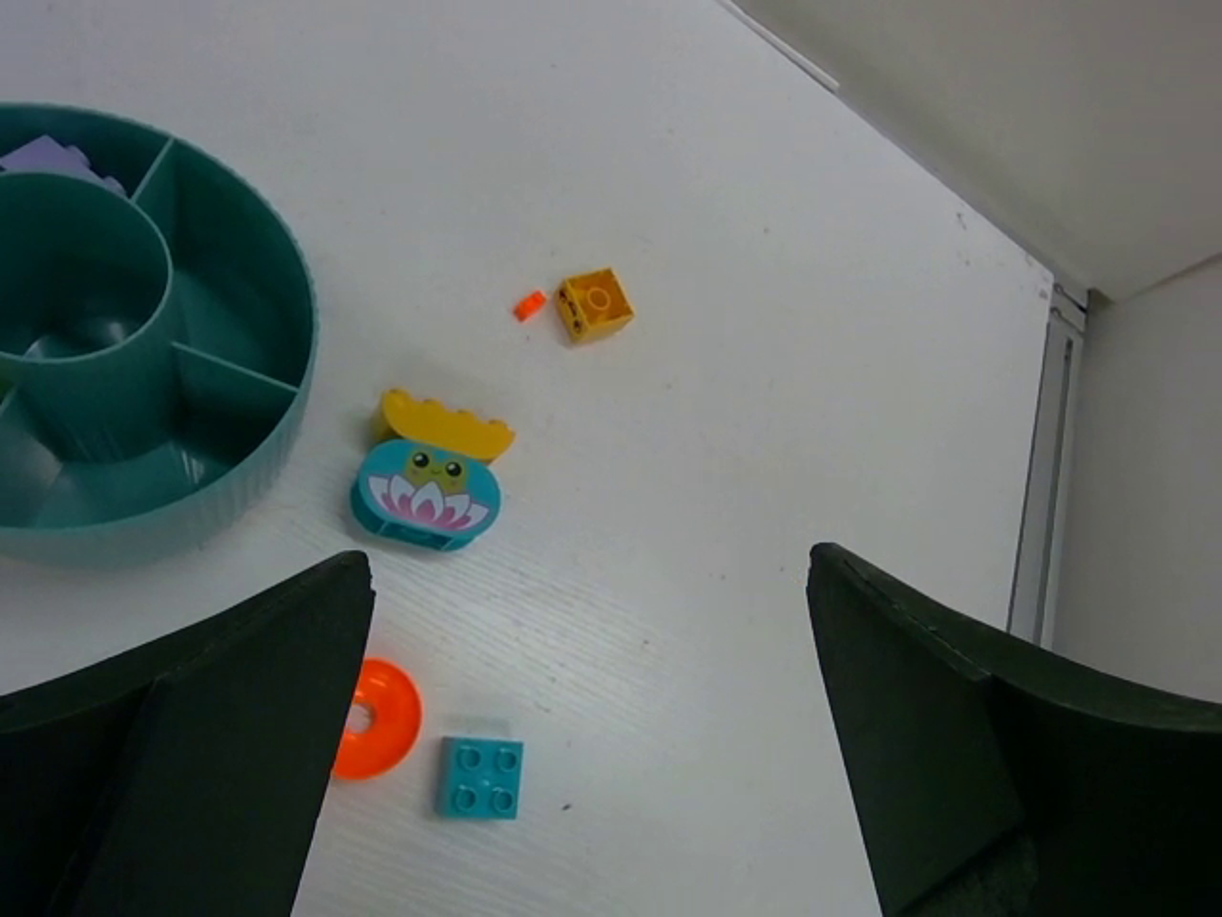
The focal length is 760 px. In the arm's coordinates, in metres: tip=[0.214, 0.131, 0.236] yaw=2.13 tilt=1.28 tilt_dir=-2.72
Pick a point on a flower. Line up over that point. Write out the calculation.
Flower: pixel (413, 505)
Going straight down, the gripper lands at: (405, 672)
Offset right in the image ≈ -0.008 m
Offset up in the image ≈ 0.066 m
Image right, in the arm's axes = (cos(yaw), sin(yaw)) = (cos(2.13), sin(2.13)) = (-0.531, 0.848)
Image up, in the arm's axes = (-sin(yaw), cos(yaw)) = (-0.848, -0.531)
Move = offset right × image right + offset up × image up = -0.008 × (-0.531, 0.848) + 0.066 × (-0.848, -0.531) = (-0.052, -0.042) m
Target = tip + move = (0.214, 0.131) + (-0.052, -0.042) = (0.162, 0.089) m
Length of the move = √((-0.052)² + (-0.042)²) = 0.067 m
Already lined up (within 0.02 m)? 0.067 ≥ 0.02, so no
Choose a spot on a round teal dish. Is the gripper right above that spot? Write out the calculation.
Round teal dish: pixel (159, 314)
Going straight down, the gripper lands at: (405, 672)
Offset right in the image ≈ -0.100 m
Offset up in the image ≈ 0.086 m
Image right, in the arm's axes = (cos(yaw), sin(yaw)) = (cos(2.13), sin(2.13)) = (-0.531, 0.848)
Image up, in the arm's axes = (-sin(yaw), cos(yaw)) = (-0.848, -0.531)
Move = offset right × image right + offset up × image up = -0.100 × (-0.531, 0.848) + 0.086 × (-0.848, -0.531) = (-0.020, -0.130) m
Target = tip + move = (0.214, 0.131) + (-0.020, -0.130) = (0.194, 0.001) m
Length of the move = √((-0.020)² + (-0.130)²) = 0.132 m
Lined up (within 0.02 m)? 0.132 ≥ 0.02, so no
